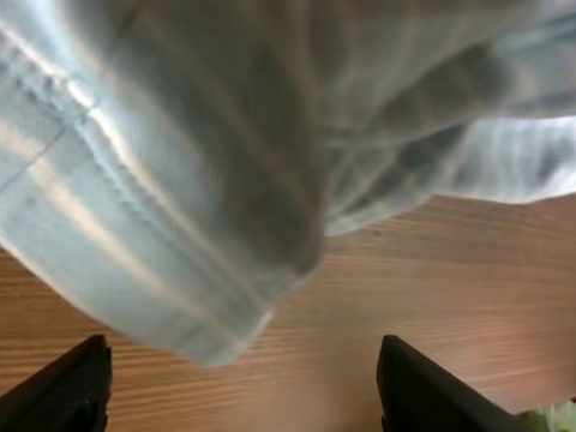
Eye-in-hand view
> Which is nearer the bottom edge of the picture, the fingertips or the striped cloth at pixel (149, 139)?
The fingertips are closer to the bottom edge than the striped cloth at pixel (149, 139).
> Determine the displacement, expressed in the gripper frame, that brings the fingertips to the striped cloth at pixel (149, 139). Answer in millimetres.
Expressed in the hand's own frame, the displacement to the striped cloth is 14 mm left, 57 mm up and 14 mm back.
